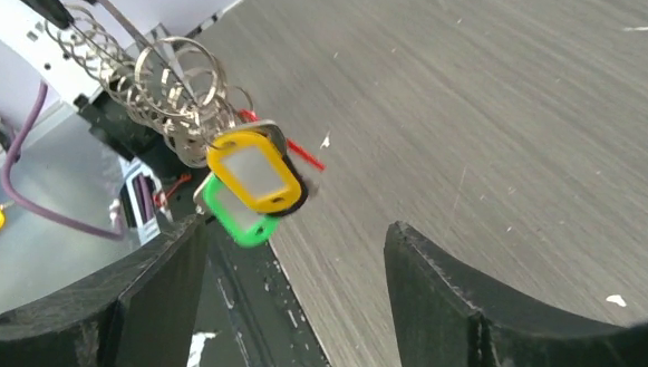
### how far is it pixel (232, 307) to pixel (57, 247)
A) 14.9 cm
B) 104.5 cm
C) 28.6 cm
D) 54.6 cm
C) 28.6 cm

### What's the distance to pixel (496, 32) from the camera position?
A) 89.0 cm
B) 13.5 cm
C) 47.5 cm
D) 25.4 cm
C) 47.5 cm

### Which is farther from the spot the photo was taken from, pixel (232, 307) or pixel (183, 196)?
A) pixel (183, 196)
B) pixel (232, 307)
A) pixel (183, 196)

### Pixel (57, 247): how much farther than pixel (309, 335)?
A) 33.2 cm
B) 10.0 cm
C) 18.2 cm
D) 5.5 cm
C) 18.2 cm

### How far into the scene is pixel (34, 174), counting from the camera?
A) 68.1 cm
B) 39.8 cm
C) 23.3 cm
A) 68.1 cm

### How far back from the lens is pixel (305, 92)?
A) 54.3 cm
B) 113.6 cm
A) 54.3 cm

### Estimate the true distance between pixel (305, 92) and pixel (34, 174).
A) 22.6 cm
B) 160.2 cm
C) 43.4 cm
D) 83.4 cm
C) 43.4 cm

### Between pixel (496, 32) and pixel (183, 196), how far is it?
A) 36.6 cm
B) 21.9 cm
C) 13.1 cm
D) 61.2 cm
A) 36.6 cm

